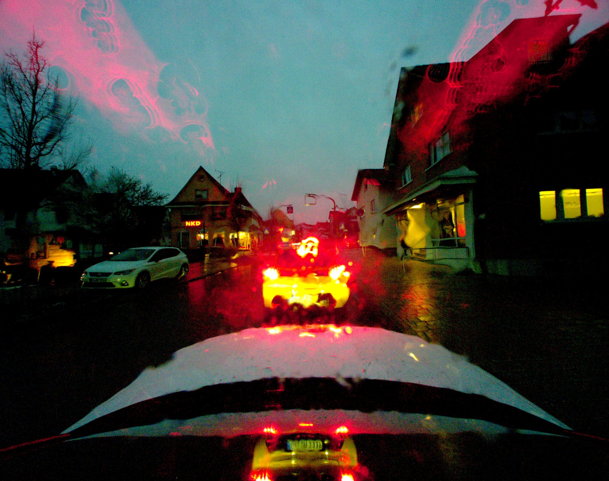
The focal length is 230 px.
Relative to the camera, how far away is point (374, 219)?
2283cm

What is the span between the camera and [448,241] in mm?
10090

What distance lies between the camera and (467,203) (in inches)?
335

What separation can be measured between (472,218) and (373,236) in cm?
1538

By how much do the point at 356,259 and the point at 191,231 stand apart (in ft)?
90.1

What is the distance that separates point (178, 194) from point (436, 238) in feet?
115

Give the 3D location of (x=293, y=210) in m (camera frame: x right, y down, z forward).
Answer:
(-1.90, -3.50, 28.55)

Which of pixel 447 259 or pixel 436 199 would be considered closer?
pixel 447 259

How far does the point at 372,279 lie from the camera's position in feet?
27.3

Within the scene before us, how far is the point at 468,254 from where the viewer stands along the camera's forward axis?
852 centimetres

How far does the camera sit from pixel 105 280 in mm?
7140

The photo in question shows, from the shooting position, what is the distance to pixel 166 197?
16590 mm

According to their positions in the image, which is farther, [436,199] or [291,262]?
[436,199]

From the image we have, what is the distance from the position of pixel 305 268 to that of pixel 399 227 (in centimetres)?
1397

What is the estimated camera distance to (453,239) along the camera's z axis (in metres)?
9.57

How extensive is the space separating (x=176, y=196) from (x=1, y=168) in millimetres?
31901

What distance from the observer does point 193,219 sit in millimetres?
34272

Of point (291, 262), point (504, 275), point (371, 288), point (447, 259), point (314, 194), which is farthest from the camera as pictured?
point (314, 194)

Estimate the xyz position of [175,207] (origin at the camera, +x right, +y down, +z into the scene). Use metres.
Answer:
(-19.89, -4.60, 33.97)

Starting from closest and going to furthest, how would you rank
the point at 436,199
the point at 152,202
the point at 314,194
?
the point at 436,199 → the point at 152,202 → the point at 314,194

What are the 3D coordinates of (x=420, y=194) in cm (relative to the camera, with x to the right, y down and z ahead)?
(500, -197, 1015)

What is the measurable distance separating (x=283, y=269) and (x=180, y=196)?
3564cm

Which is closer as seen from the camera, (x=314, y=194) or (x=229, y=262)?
(x=229, y=262)
